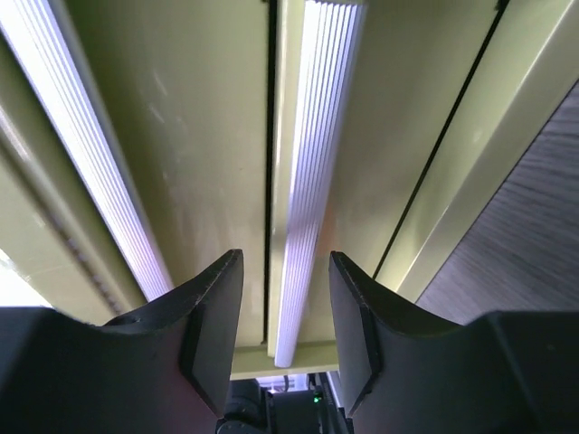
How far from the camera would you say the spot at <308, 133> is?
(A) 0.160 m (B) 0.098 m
B
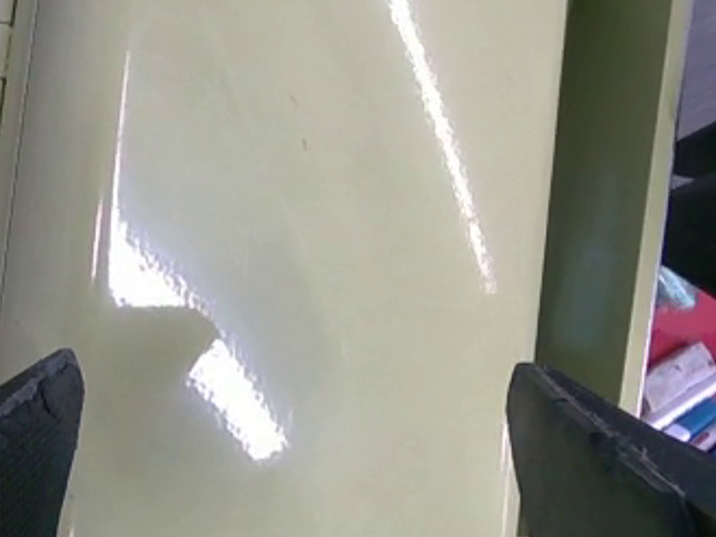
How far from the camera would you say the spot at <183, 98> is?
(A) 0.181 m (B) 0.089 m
A
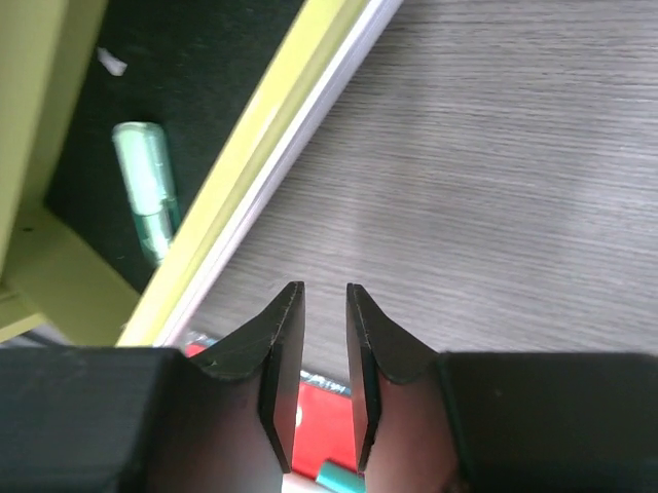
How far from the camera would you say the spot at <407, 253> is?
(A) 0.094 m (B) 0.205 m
B
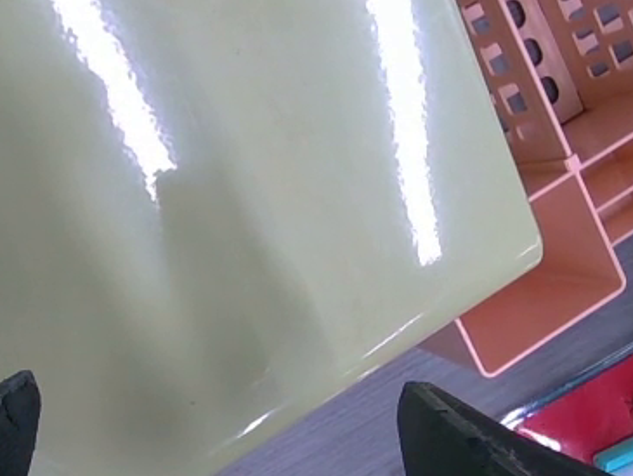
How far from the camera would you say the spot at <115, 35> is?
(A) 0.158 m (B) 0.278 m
A
